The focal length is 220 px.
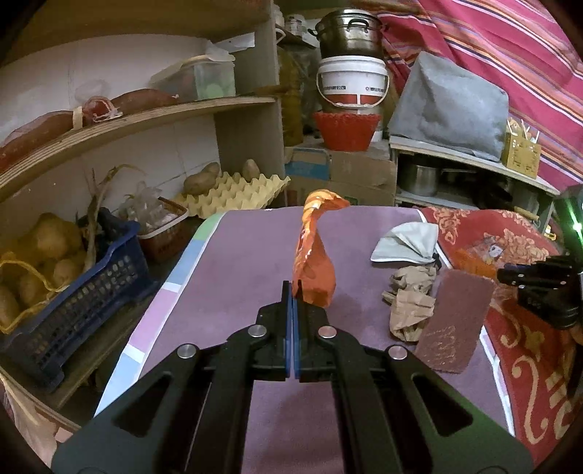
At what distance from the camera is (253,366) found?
0.06 metres

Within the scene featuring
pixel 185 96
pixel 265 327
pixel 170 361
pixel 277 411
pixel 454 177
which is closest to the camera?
pixel 170 361

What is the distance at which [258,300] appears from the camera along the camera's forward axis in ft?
0.75

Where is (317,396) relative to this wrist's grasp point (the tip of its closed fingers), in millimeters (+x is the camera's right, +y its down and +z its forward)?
(20, 89, 7)

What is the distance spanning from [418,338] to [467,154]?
0.77 m

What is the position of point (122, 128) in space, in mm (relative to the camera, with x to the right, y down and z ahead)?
(-254, -156, 240)

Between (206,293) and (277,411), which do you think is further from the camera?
(206,293)

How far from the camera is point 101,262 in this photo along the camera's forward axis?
0.24 m

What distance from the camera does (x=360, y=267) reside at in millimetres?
258

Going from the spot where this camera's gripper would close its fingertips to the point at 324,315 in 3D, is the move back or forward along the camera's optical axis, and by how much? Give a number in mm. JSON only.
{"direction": "back", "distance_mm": 39}

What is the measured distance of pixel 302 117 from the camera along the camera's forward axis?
2.903ft

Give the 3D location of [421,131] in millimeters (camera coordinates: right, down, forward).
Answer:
(517, -400, 726)

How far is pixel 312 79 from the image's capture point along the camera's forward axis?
0.84 metres

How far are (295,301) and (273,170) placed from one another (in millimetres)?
664

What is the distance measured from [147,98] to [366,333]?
49.9 centimetres

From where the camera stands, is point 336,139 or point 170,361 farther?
point 336,139

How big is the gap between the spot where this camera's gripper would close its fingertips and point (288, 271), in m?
0.13

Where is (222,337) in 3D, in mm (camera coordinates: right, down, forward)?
(-65, 98, 189)

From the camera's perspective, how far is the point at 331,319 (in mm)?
201

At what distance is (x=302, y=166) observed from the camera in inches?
27.49

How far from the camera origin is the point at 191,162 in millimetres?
663

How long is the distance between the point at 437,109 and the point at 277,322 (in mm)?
886

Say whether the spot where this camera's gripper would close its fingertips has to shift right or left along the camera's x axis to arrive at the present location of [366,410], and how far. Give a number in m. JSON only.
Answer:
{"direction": "right", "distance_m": 0.019}

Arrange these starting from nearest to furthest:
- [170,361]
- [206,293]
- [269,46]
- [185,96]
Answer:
1. [170,361]
2. [206,293]
3. [185,96]
4. [269,46]

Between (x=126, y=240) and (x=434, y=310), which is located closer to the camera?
(x=434, y=310)

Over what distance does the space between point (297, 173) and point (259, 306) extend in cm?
56.4

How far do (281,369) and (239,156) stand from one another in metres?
0.77
